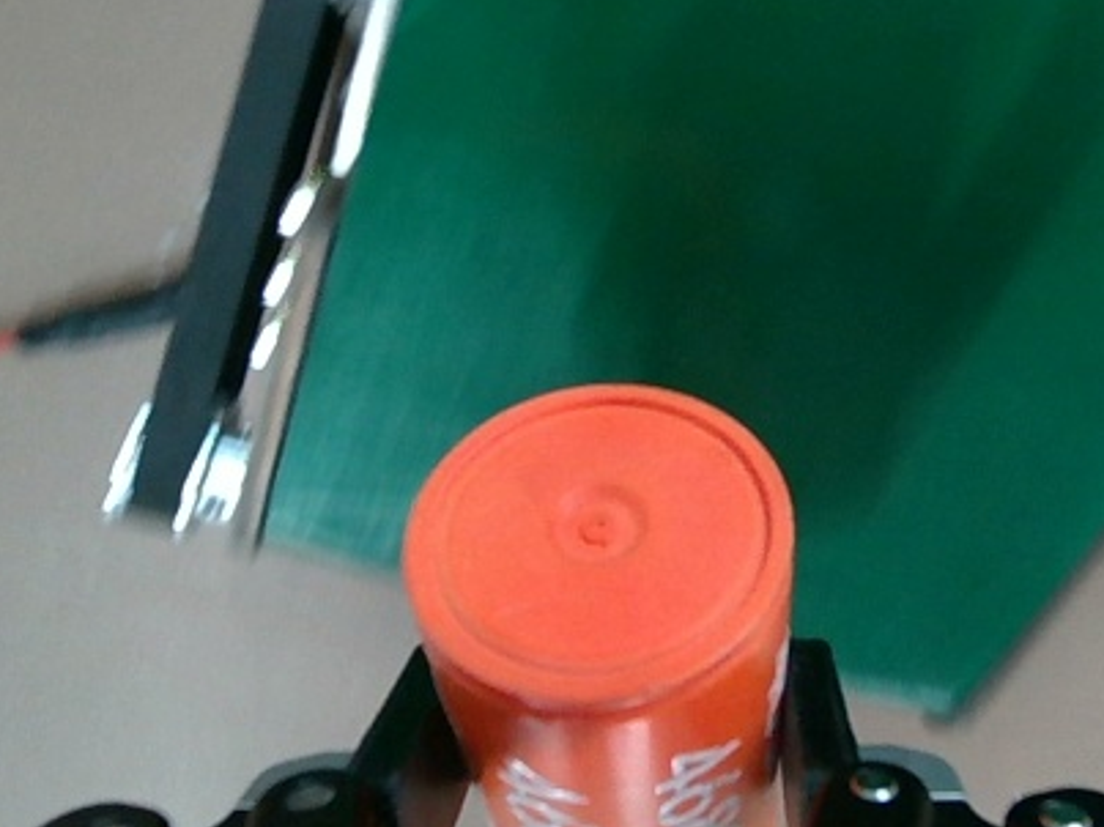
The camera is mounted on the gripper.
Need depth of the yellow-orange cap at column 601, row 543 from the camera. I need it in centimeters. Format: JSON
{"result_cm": 11.9}
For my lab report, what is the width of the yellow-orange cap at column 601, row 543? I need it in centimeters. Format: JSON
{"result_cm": 4.4}
